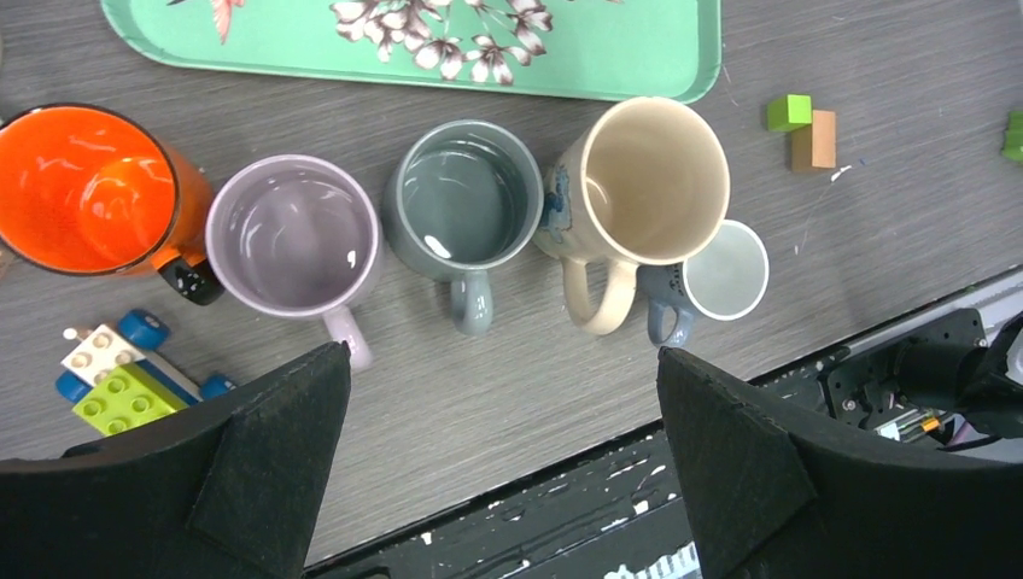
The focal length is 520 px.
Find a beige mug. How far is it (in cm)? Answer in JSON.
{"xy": [637, 186], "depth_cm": 37.5}
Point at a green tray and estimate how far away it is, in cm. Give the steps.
Position in the image: (588, 48)
Endpoints: (138, 51), (720, 51)
Apparent size = 720 - 138 = 582 px
Actual size ≈ 43.0 cm
Depth = focal length × actual size / apparent size = 520 × 43.0 / 582 = 38.4 cm
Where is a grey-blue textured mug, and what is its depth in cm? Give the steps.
Position in the image: (712, 286)
Endpoints: (649, 310), (766, 252)
Apparent size = √((766 - 649)² + (310 - 252)²) = 131 px
Actual size ≈ 9.2 cm
Depth = focal length × actual size / apparent size = 520 × 9.2 / 131 = 36.5 cm
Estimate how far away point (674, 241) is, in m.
0.32
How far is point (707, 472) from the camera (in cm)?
11.2
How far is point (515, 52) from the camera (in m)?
0.40
